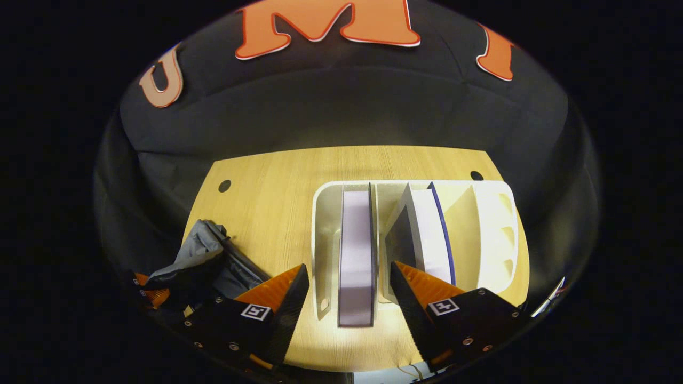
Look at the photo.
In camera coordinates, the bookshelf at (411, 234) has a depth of 0.167 m.
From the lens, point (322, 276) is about 0.256 m away.
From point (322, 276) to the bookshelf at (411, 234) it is 0.174 m.
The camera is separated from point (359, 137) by 0.485 m.
